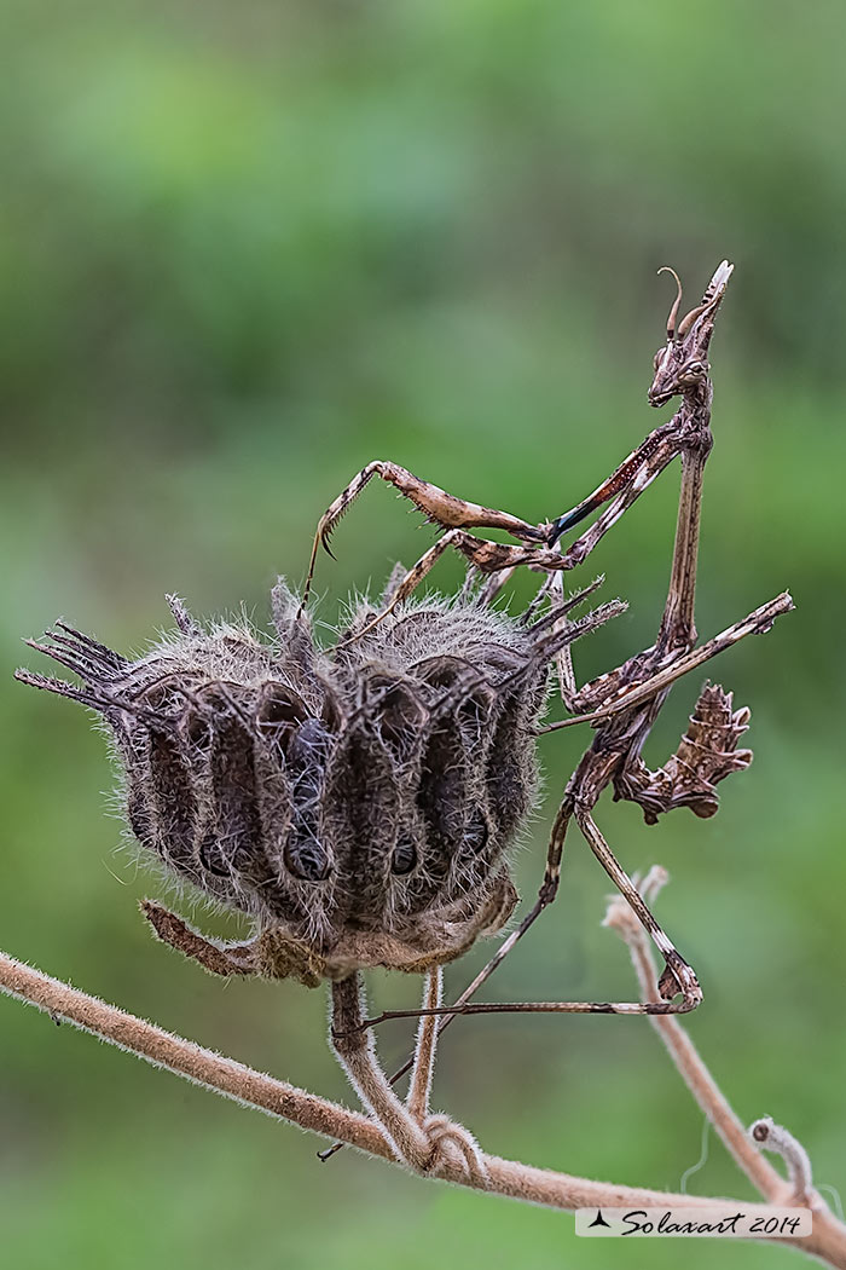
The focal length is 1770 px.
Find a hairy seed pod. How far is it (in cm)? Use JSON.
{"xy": [329, 773], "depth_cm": 7.2}
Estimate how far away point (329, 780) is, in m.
0.072
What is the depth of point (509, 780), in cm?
7.5
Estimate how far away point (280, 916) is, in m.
0.076
